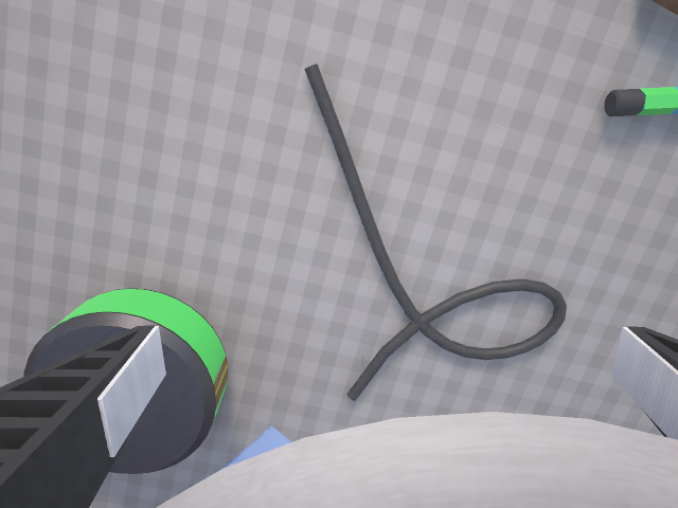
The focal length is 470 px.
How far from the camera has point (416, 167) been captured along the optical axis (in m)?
0.21

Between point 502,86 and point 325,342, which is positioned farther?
point 325,342

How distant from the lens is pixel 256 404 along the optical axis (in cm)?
24.8

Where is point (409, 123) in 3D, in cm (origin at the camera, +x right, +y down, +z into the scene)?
(3.1, -5.7, 20.4)

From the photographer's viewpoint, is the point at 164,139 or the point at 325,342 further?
the point at 325,342

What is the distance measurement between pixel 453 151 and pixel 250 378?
152 mm

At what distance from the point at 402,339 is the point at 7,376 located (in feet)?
0.67

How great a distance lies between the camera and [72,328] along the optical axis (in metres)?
0.20

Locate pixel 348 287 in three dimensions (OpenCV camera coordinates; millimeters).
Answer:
(4, 16, 228)

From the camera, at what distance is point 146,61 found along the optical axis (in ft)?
0.64

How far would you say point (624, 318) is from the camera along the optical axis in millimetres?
235

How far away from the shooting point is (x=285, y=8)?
0.621 feet

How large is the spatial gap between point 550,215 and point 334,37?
0.415 feet

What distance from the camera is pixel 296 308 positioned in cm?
23.1

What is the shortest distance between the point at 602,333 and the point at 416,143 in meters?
0.14

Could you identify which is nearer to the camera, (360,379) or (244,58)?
(244,58)

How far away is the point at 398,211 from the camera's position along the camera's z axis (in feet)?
0.71
